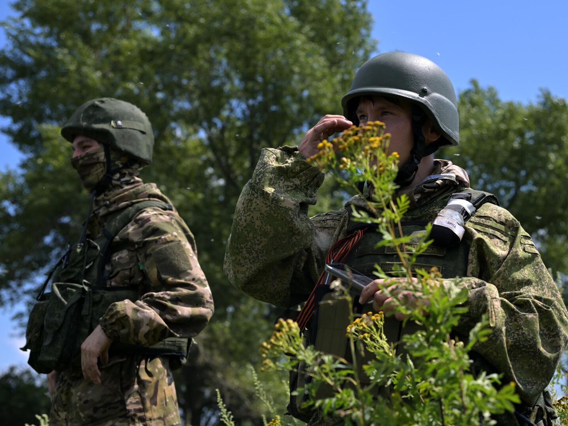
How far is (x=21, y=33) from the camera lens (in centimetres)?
3249

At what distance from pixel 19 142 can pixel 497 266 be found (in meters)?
32.1

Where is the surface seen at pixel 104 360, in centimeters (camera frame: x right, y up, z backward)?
(-94, -77, -431)

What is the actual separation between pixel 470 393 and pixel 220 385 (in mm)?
25229

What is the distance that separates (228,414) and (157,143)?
25.7 meters

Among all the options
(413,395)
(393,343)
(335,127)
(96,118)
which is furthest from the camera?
(96,118)

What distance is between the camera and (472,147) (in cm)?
3286

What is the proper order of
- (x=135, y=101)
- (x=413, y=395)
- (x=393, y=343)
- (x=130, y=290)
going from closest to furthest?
(x=413, y=395), (x=393, y=343), (x=130, y=290), (x=135, y=101)

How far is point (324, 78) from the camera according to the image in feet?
91.7

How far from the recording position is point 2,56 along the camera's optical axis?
1299 inches

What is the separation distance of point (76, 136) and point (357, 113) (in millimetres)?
2559

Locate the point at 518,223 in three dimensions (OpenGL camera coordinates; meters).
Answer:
(0.93, -0.04, -3.21)

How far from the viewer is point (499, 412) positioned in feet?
6.27

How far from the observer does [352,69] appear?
3169cm

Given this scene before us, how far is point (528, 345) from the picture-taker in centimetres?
279

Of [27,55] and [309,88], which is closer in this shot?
[309,88]

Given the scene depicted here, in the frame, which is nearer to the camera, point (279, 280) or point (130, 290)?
point (279, 280)

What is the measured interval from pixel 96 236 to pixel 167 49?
76.8ft

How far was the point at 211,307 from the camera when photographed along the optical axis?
183 inches

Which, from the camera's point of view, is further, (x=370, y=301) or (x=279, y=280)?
(x=279, y=280)

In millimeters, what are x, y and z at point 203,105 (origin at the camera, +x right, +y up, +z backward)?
(-2699, 3603, -27571)

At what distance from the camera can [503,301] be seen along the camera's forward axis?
2.83 m

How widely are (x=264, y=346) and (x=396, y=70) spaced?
184 centimetres
